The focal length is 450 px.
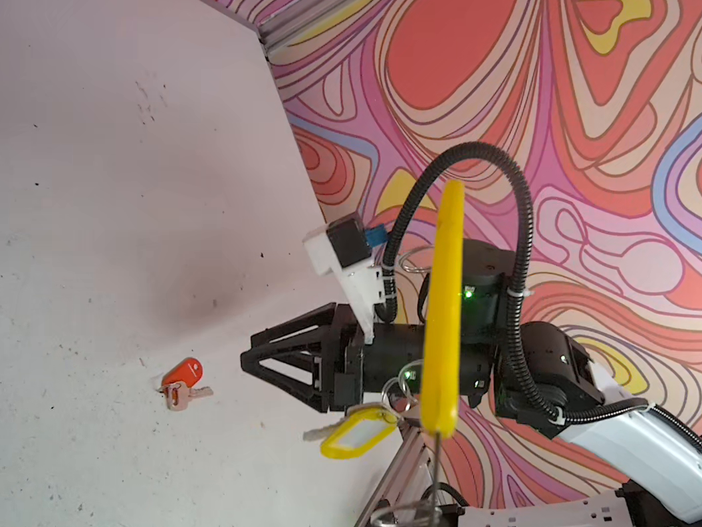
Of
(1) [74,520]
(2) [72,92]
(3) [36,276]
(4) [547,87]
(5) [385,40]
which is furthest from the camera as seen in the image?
(5) [385,40]

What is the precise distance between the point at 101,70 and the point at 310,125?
42.1 centimetres

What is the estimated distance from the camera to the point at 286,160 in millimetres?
756

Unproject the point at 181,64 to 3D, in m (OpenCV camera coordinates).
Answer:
(-0.201, -0.225, 0.610)

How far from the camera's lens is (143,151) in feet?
1.661

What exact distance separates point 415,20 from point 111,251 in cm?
60.0

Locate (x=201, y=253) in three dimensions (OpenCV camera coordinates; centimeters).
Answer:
(-15.8, -0.7, 52.4)

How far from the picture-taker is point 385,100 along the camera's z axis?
81.0 centimetres

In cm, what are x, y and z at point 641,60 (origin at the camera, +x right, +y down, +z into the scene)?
(43.8, -28.4, 63.5)

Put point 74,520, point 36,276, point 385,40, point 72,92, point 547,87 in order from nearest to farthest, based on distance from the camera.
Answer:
point 74,520
point 36,276
point 72,92
point 547,87
point 385,40

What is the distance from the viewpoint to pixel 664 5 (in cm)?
61.8

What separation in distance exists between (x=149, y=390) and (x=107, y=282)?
3.67 inches

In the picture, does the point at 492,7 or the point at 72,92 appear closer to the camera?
the point at 72,92

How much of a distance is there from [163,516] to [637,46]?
31.80 inches

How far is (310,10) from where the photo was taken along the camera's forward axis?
835 mm

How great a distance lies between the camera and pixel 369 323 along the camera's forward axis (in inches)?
14.30

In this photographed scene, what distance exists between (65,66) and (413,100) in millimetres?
500

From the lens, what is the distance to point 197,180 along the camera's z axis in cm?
56.1

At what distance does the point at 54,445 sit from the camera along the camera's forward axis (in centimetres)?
33.7

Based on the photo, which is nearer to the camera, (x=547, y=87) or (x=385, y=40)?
(x=547, y=87)

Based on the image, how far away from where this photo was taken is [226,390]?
483 mm

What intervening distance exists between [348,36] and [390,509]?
74.2cm

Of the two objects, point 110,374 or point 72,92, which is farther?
point 72,92
